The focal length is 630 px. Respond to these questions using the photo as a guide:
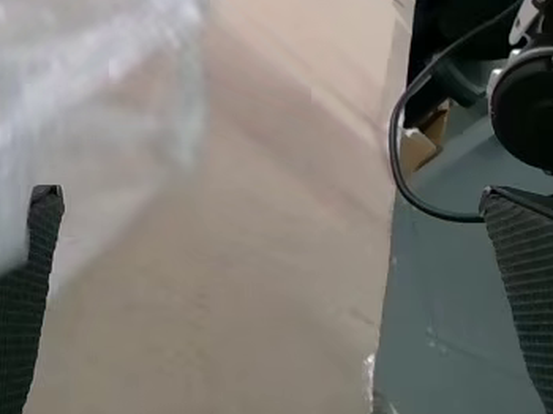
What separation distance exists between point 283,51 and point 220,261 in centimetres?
18.7

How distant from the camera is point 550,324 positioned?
87 mm

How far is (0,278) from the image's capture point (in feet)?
0.232

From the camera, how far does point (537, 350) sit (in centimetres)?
9.0

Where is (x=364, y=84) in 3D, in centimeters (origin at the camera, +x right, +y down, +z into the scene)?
(6.0, -8.5, 43.5)

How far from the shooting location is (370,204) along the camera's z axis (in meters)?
0.347

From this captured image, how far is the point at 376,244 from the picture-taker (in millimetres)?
327

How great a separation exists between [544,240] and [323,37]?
371 millimetres

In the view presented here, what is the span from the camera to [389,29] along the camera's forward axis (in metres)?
0.547

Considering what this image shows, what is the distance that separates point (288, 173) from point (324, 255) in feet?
0.150

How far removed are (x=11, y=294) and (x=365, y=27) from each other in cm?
47.2

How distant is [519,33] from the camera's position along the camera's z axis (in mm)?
306

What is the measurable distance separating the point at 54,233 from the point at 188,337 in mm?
130

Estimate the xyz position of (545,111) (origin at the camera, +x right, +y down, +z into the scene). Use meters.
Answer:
(0.121, -0.044, 0.291)

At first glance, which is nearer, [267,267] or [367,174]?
[267,267]

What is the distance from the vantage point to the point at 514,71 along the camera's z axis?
29.2cm

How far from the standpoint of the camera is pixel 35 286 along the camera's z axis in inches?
3.27

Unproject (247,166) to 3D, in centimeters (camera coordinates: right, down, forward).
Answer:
(-1.4, -1.9, 28.9)
